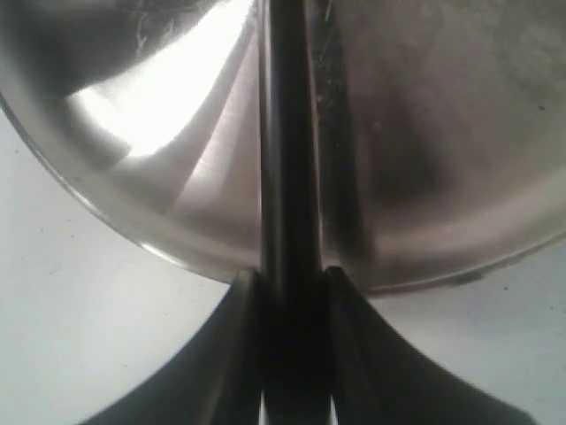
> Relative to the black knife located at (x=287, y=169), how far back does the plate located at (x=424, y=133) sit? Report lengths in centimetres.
by 2.7 cm
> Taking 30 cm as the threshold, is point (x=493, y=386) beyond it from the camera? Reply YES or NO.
NO.
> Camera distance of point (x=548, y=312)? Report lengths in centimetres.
Roughly 13.5 cm from the viewpoint.
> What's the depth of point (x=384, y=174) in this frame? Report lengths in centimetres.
Point (x=384, y=174) sits about 14.0 cm away.
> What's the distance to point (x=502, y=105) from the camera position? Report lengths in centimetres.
It's 12.9 cm away.
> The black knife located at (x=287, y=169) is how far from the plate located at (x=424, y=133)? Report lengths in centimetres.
They're about 5.2 cm apart.
